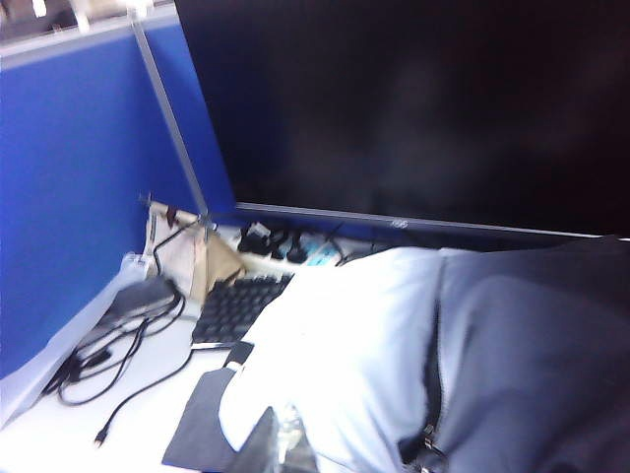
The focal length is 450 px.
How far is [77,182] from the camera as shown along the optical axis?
2.559 feet

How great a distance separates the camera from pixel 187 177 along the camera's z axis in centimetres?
100.7

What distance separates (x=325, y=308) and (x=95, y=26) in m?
0.657

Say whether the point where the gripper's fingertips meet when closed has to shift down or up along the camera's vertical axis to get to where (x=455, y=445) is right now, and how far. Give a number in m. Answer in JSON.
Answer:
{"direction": "down", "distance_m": 0.135}

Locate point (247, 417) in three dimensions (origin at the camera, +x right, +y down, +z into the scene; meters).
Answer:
(-0.073, 0.183, 0.452)

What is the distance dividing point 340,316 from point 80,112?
1.927ft

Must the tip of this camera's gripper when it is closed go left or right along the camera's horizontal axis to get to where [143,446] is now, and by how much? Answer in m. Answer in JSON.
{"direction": "left", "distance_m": 0.216}

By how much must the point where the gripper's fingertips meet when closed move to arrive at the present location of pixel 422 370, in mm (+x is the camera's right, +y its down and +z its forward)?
(104, 88, 321)

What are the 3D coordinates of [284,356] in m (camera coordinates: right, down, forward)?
(-0.039, 0.132, 0.488)

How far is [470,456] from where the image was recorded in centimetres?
35.8

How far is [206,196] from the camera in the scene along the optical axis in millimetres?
1028

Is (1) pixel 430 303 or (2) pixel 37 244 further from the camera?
(2) pixel 37 244

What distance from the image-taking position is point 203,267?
2.560 feet

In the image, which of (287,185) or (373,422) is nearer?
(373,422)

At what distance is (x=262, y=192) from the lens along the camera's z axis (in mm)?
752

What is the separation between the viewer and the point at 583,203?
1.716ft

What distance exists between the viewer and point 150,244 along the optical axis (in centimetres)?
88.1

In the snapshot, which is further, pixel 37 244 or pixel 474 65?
pixel 37 244

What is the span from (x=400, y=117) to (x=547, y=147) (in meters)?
0.175

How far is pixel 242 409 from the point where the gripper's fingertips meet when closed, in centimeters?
39.3

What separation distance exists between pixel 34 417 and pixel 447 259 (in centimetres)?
62.5

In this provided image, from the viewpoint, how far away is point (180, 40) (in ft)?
2.709

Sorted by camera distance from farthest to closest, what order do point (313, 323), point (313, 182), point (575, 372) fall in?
point (313, 182)
point (313, 323)
point (575, 372)

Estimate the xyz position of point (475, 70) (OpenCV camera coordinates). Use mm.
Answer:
(173, -183, 501)

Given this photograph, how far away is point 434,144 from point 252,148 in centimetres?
28.9

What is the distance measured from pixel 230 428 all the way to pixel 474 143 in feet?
1.395

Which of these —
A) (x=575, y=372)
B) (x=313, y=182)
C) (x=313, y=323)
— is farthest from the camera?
(x=313, y=182)
